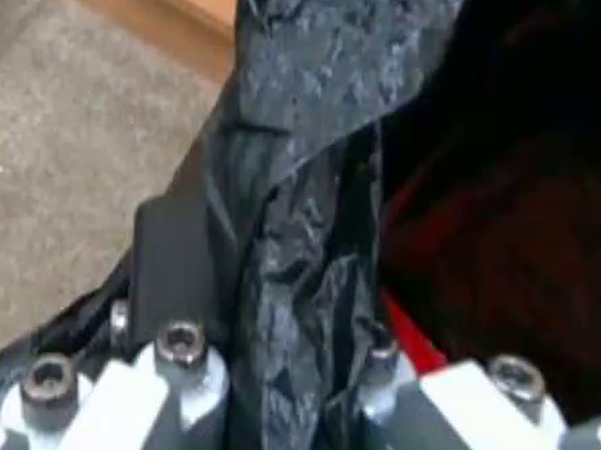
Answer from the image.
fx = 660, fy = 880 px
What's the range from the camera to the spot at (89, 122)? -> 584 millimetres
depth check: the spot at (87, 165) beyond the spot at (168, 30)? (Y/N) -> N
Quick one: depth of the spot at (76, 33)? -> 635 millimetres
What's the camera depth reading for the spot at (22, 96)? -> 572 millimetres
